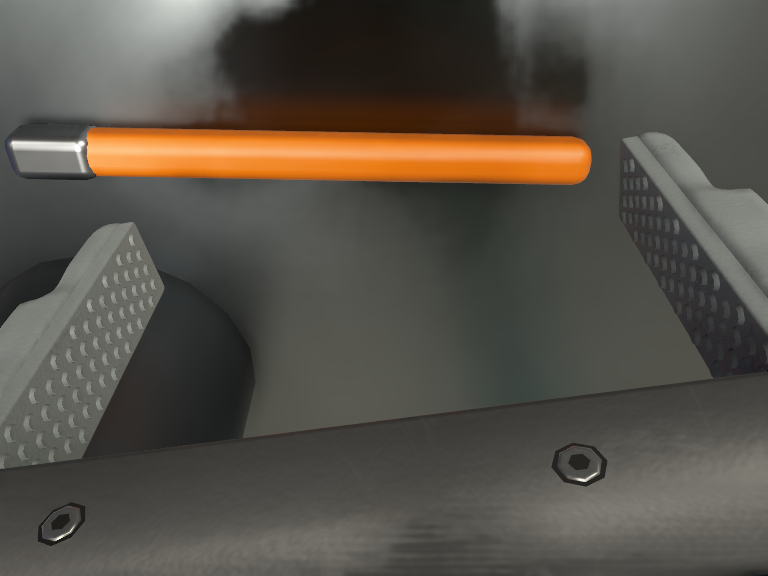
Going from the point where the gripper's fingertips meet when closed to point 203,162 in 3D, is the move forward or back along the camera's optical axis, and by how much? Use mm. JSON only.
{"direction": "forward", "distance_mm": 33}

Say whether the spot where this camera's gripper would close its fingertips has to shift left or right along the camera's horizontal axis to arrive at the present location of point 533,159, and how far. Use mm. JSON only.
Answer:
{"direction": "right", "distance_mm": 44}

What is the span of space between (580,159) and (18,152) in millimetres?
158

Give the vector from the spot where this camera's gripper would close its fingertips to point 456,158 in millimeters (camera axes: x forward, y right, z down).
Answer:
(32, 23, -20)

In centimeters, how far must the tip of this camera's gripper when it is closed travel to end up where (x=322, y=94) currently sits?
5.4

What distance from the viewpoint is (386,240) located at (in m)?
0.21

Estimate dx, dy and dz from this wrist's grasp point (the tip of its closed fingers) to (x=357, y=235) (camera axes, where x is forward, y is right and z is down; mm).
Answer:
(61, -7, -1)

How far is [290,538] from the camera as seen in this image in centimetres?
5.8

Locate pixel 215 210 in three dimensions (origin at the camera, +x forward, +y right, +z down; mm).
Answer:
(208, -54, -25)

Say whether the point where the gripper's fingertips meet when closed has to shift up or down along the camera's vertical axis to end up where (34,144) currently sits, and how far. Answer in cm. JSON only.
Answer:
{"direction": "up", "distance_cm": 2.4}

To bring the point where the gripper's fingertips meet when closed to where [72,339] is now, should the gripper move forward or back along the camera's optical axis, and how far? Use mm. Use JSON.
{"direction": "back", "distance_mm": 30}

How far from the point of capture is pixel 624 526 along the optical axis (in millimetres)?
53

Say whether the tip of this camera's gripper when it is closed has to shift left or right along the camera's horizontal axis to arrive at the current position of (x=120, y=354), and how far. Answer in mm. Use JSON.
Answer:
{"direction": "left", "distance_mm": 53}

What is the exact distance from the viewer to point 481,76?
7.20 inches

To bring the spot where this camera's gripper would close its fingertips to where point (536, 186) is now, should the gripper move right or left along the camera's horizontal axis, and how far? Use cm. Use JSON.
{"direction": "right", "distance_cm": 5.0}

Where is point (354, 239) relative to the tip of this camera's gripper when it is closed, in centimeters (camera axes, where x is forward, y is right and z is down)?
(6.2, -0.8, 0.0)

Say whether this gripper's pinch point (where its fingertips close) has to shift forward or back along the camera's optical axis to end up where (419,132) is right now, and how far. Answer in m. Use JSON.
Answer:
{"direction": "forward", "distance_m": 0.041}

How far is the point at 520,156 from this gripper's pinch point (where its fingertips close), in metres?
0.06
